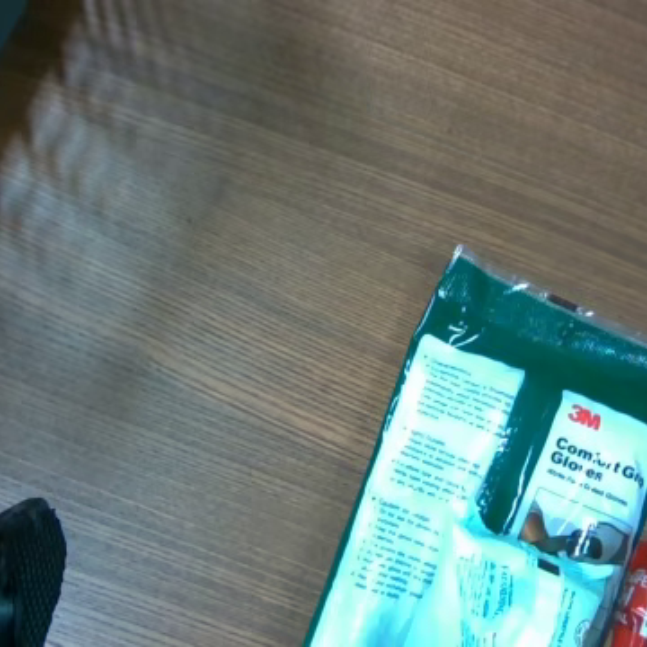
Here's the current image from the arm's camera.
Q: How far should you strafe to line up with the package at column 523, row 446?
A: 7.1 cm to the right
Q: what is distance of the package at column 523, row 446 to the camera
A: 26.7 cm
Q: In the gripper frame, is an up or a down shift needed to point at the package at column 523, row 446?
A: down
